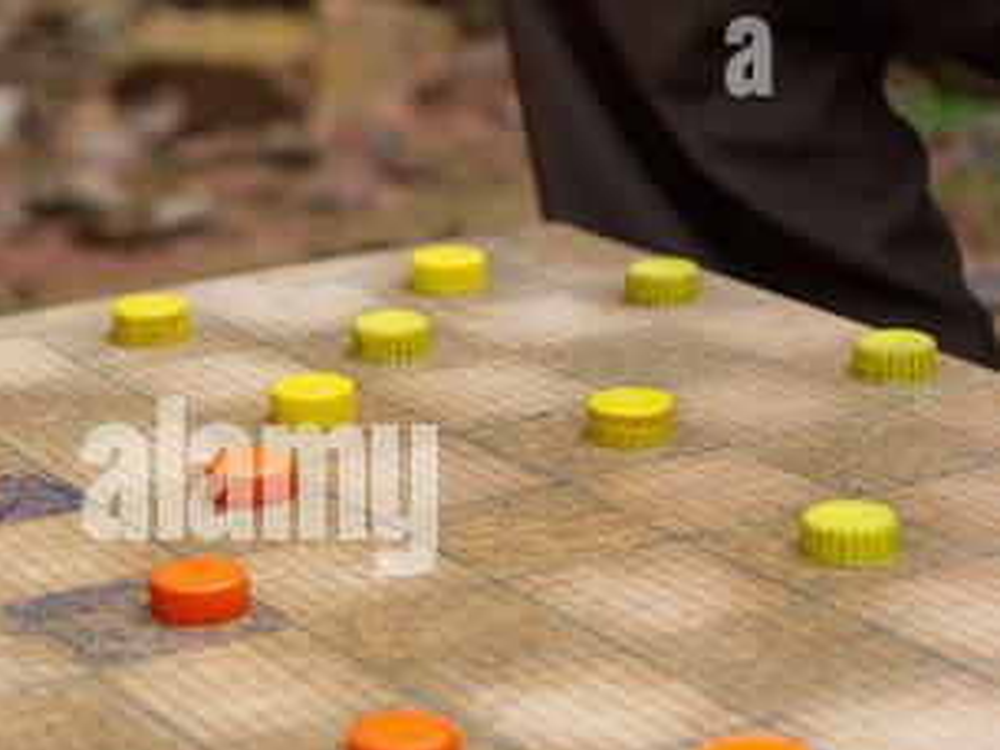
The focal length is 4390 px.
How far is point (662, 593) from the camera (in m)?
1.324
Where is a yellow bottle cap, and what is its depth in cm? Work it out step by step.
Position in the image: (850, 534)
Opposite edges: (800, 531), (896, 534)
Size in the image = sqrt((896 - 800)^2 + (534 - 531)^2) = 96 px
Real size ≈ 2.9 cm
Depth = focal length * real size / size in the image = 4390 * 2.9 / 96 = 132.6 cm
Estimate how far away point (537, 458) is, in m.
1.444
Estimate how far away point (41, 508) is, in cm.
141.2
